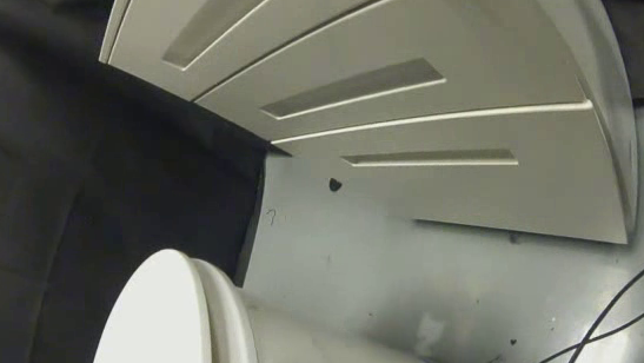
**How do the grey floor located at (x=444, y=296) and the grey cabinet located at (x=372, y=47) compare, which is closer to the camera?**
grey cabinet

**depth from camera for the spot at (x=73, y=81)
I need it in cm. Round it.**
92

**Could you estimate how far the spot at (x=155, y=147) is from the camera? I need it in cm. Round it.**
105

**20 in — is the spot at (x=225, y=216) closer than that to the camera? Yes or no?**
No

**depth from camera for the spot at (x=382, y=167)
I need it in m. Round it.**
0.45

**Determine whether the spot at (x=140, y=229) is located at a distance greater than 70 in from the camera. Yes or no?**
No

